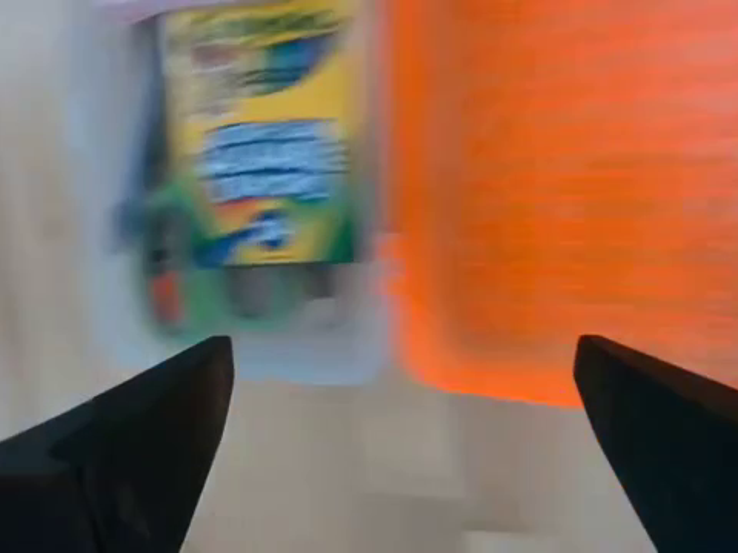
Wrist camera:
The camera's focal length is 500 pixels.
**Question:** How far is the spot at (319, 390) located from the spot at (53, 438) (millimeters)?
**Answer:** approx. 176 mm

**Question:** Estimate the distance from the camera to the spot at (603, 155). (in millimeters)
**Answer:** approx. 183 mm

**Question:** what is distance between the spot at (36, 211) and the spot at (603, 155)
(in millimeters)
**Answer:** approx. 280 mm

